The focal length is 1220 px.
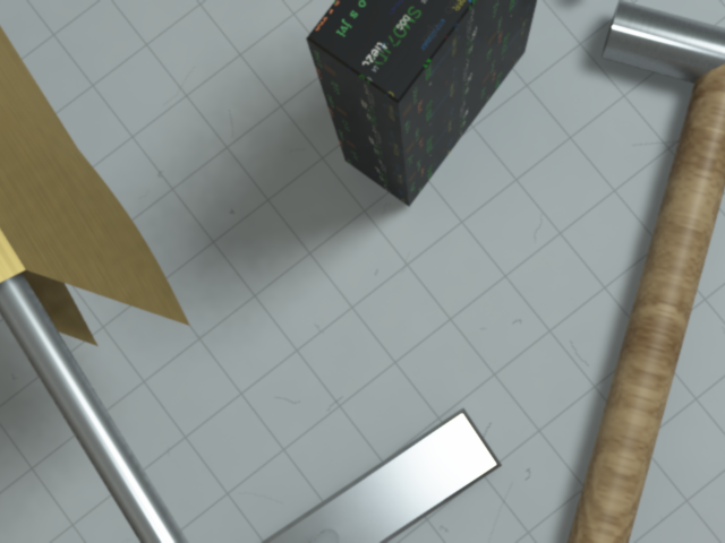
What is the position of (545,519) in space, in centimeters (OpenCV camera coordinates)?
(8.0, 10.9, 53.4)

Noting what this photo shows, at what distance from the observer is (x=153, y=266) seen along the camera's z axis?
0.43 meters

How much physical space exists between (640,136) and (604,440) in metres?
0.14

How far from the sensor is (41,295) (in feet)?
1.13

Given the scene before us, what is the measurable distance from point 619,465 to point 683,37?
0.617 feet

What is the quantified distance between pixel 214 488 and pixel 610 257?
205mm

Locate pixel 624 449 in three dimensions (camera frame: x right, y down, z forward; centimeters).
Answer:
(11.0, 7.5, 51.1)

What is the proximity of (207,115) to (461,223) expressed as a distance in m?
0.13

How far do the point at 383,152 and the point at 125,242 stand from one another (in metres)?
0.12

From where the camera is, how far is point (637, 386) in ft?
1.69

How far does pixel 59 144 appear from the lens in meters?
0.41

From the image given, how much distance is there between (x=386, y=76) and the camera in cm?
38.4

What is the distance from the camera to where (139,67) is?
1.878 feet

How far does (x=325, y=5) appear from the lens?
571mm

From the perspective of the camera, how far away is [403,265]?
55.3 cm

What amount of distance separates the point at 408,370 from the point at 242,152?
126 millimetres

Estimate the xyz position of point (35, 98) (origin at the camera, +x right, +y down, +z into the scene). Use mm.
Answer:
(-115, -61, 430)

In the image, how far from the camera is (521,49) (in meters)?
0.55
